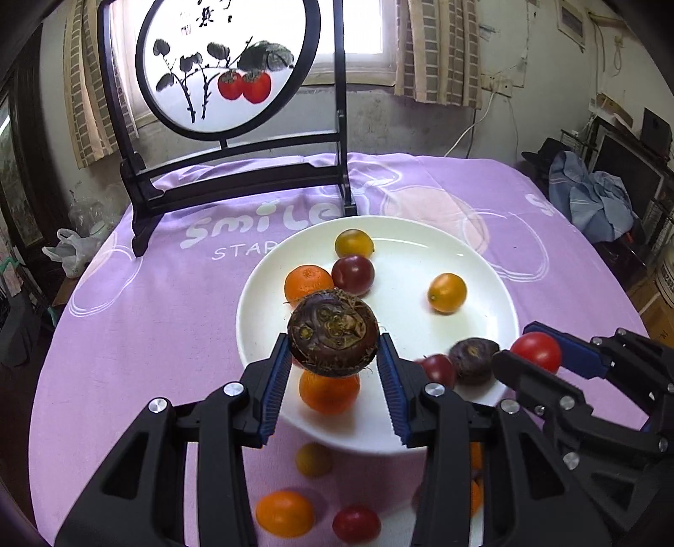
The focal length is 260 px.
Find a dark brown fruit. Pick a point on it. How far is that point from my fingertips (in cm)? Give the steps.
Where the fingertips would meet: at (332, 344), depth ≈ 13.1 cm
Dark brown fruit: at (333, 329), depth ≈ 10.7 cm
Ahead = object depth − fingertip depth = 10.7 − 13.1 = -2.4 cm
Right of the fingertips ≈ 0.0 cm
Down from the fingertips ≈ -1.3 cm
Distance = √(ahead² + right² + down²) = √((-2.4)² + 0.0² + (-1.3)²) = 2.7 cm
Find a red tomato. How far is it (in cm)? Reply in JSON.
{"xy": [539, 348], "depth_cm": 9.2}
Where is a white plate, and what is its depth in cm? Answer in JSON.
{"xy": [413, 251], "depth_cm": 28.9}
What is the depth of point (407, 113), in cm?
83.4
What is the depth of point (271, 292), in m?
0.248
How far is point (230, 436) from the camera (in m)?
0.056
